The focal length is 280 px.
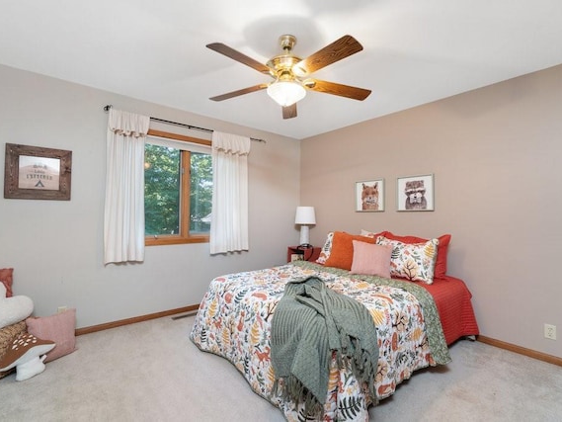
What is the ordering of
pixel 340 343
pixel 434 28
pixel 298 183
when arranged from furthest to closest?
pixel 298 183
pixel 434 28
pixel 340 343

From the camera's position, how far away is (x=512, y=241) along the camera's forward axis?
268 cm

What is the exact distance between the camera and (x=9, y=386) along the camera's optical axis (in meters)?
1.89

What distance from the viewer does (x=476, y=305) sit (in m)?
2.88

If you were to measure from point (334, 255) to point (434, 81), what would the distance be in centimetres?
200

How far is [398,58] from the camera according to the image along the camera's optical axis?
235cm

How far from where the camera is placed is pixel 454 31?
6.57 feet

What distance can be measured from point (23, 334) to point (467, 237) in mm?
4061

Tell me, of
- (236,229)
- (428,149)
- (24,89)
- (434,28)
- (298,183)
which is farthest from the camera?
(298,183)

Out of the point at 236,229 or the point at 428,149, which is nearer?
the point at 428,149

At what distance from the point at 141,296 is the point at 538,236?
3.97 m

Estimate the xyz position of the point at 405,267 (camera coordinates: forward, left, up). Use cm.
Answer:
(275, -119, -54)

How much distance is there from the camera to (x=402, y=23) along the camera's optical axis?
1.92 meters

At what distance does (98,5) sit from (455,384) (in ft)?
11.5

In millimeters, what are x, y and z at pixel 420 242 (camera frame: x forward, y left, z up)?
(2958, -1432, -325)

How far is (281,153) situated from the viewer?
4530 millimetres

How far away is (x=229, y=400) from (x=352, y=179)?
3083 millimetres

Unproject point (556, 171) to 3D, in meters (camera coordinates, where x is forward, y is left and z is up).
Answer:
(2.47, -2.33, 0.34)

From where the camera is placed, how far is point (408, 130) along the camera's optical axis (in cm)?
343

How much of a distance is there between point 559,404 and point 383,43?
2.73 metres

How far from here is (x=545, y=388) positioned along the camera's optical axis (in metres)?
2.06

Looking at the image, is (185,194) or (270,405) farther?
(185,194)
